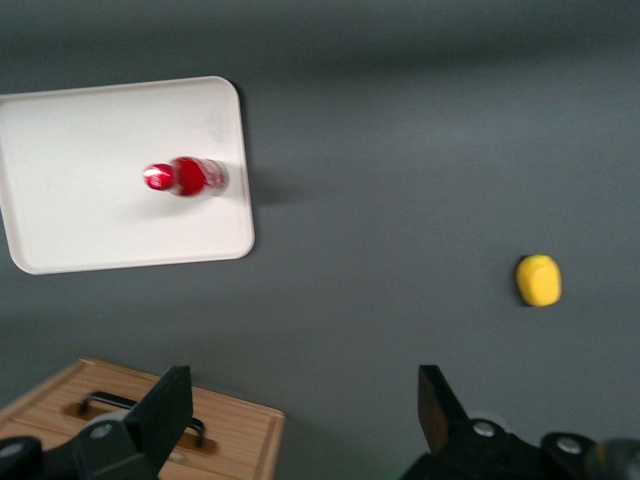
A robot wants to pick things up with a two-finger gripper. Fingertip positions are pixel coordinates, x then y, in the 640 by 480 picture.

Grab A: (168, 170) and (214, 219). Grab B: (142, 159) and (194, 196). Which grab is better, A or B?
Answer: B

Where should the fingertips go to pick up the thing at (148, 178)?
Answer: [[176, 154], [177, 200]]

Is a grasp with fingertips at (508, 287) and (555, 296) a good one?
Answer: Yes

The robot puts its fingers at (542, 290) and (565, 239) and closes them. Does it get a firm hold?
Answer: No

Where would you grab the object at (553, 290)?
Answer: [[523, 304], [551, 255]]

